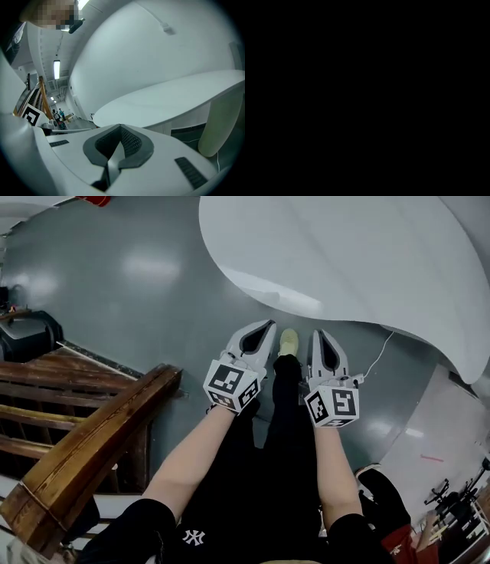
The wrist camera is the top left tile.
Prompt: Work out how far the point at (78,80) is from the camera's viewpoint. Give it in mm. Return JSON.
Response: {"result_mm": 1544}

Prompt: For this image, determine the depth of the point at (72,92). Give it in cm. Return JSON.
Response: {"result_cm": 226.6}

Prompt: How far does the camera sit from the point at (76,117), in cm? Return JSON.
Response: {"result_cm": 342.8}

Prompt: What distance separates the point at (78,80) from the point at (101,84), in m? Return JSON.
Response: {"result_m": 1.165}

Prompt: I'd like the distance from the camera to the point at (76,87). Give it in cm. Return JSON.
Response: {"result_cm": 181.0}

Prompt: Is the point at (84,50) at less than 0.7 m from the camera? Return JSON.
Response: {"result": false}

